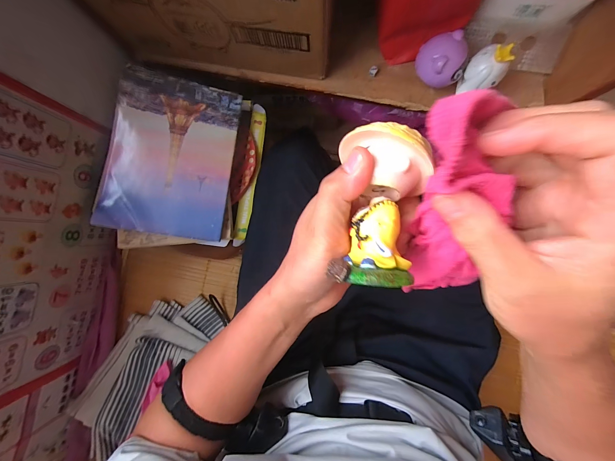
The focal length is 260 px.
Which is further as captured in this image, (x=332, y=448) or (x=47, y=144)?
(x=47, y=144)

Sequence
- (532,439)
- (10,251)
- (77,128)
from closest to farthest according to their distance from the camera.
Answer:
(532,439) < (10,251) < (77,128)

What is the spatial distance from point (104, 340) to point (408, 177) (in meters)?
0.628

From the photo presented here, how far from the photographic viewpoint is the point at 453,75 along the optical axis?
389mm

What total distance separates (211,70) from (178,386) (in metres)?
0.479

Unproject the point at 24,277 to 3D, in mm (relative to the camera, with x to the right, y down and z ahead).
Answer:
(-407, 68, 377)

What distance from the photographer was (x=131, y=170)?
1.333 ft

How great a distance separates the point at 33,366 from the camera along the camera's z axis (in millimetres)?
418

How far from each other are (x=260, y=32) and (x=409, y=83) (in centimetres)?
24.5

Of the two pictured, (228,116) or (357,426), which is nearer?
(357,426)

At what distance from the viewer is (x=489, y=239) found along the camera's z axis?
0.442 ft

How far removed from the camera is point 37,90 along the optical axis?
0.361m

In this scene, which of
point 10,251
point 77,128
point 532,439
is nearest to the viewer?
point 532,439

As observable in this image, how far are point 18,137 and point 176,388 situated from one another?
15.22 inches

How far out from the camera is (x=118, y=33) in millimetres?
424

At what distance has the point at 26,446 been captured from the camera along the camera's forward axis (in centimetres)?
43.8

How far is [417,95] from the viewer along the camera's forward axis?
428 mm

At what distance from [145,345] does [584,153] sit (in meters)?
0.623

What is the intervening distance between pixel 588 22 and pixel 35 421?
1.048 m

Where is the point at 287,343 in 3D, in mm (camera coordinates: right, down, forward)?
(-19, 107, 247)

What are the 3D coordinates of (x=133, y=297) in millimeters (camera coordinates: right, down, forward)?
(-362, 140, 545)

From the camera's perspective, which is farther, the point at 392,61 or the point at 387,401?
the point at 392,61

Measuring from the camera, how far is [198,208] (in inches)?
16.93
